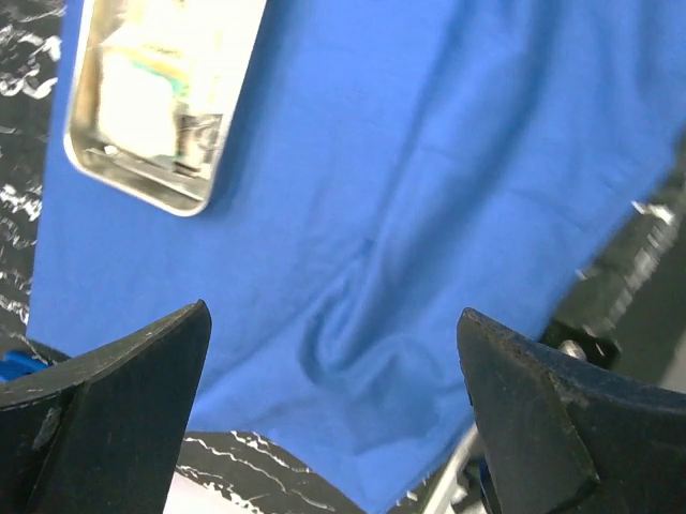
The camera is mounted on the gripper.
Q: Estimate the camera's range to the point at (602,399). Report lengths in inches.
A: 2.6 inches
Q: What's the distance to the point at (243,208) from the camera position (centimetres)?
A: 40.8 centimetres
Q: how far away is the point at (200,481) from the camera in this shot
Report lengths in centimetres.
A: 51.4 centimetres
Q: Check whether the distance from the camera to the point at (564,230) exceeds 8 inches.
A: Yes
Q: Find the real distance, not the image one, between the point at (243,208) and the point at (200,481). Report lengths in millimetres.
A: 349 millimetres
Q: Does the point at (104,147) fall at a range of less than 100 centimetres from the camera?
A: Yes
